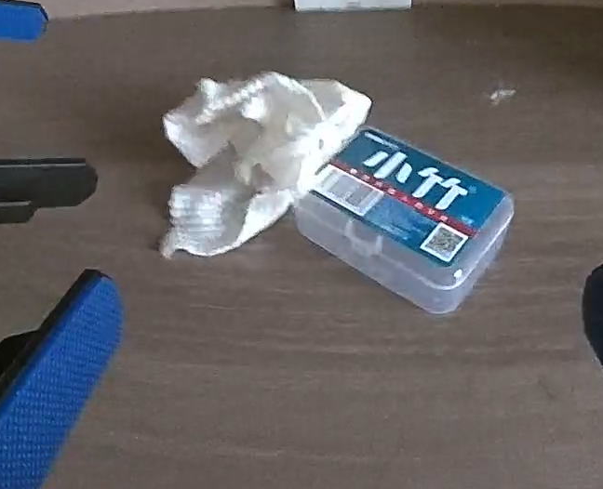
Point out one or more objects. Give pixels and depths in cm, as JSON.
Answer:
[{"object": "blue label", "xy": [406, 219], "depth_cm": 22.2}]

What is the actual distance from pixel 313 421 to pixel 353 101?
127 mm

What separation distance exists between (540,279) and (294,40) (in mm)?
229

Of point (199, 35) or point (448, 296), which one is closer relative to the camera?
point (448, 296)

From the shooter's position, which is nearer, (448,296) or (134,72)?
(448,296)

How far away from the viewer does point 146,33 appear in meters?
0.393

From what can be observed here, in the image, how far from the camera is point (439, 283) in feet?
0.695

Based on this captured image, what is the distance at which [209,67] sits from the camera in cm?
35.5

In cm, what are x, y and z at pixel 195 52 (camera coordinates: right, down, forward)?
(-7.4, -12.8, 36.9)

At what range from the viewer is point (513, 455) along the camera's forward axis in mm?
190

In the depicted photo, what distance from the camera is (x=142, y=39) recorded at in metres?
0.387

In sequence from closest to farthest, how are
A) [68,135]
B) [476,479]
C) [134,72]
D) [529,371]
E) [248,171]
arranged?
[476,479], [529,371], [248,171], [68,135], [134,72]

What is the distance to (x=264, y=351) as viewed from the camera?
0.229 meters

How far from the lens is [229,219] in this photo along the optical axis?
0.843ft

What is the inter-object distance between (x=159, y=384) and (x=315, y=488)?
7.5 cm

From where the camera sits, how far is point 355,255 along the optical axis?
0.780ft

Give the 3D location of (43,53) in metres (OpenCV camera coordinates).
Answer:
(-0.205, -0.138, 0.394)

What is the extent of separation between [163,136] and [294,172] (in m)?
0.119
